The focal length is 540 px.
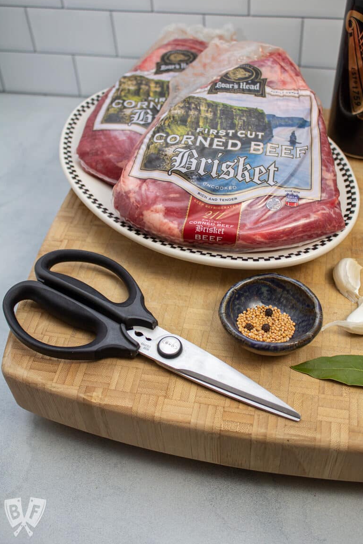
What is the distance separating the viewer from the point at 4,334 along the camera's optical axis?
2.66 ft

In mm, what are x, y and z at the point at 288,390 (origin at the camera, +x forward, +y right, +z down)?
(590, 117, 129)

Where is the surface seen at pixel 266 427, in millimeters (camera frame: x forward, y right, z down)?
(559, 87, 160)

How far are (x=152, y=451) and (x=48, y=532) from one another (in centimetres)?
14

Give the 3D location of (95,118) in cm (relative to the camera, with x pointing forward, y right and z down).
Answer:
(88, -14, -25)

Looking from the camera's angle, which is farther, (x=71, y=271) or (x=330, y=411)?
(x=71, y=271)

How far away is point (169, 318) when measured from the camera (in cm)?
67

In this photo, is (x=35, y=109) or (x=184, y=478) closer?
(x=184, y=478)

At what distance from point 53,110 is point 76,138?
410 millimetres

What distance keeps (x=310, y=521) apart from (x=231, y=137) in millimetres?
502

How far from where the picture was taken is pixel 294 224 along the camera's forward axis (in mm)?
690

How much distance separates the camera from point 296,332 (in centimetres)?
63

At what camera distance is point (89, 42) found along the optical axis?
116 centimetres

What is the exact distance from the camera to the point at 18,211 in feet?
3.34

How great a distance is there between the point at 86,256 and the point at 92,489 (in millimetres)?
283

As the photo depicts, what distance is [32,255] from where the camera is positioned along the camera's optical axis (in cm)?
93

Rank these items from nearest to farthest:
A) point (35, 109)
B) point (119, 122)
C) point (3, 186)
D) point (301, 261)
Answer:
point (301, 261)
point (119, 122)
point (3, 186)
point (35, 109)

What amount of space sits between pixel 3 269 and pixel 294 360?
1.71 feet

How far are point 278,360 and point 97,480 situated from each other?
0.25 m

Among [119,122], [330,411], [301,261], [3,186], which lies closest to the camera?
[330,411]

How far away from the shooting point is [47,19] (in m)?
1.15

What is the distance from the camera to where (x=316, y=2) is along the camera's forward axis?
3.34 ft

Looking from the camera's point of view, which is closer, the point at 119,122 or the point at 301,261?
the point at 301,261
